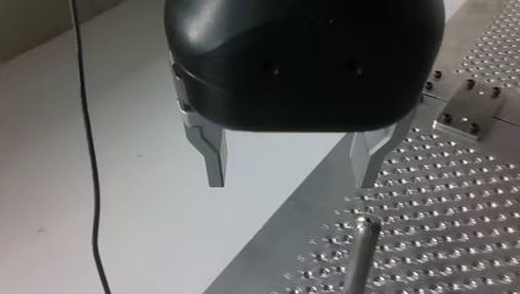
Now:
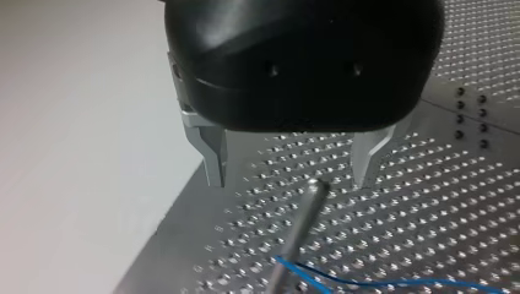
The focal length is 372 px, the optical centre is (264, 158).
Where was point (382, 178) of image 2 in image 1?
[501, 231]
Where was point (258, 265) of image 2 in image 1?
out of view
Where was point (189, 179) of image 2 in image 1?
[281, 206]
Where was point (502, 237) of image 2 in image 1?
out of view
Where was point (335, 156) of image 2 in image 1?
[444, 200]
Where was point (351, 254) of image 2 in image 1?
out of view
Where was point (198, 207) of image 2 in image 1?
[284, 234]
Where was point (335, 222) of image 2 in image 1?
[432, 274]
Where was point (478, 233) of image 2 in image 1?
out of view
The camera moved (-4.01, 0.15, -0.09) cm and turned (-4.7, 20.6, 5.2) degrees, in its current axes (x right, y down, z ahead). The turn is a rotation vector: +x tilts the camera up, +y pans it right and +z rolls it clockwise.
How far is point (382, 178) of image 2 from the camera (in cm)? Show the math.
Same point in image 1: (501, 231)
Lens distortion: small
Without the rotation = (501, 231) rotated by (4.7, -20.6, -5.2) degrees = (344, 179)
Disparity in x = 344 − 382 = -38 px
Pixels from centre = 344 − 264 = 80 px
Depth = (focal length × move right − pixels from centre × move ahead) ÷ disparity = (372 × (-4.01) − 80 × (-0.09)) ÷ (-38) = (-1491.72 − (-7.2)) ÷ (-38) = -1484.52 ÷ (-38) = 39.1 cm
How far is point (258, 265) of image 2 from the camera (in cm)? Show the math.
Same point in image 1: out of view, so can't triangulate
Depth by eye ≈ 31.4 cm
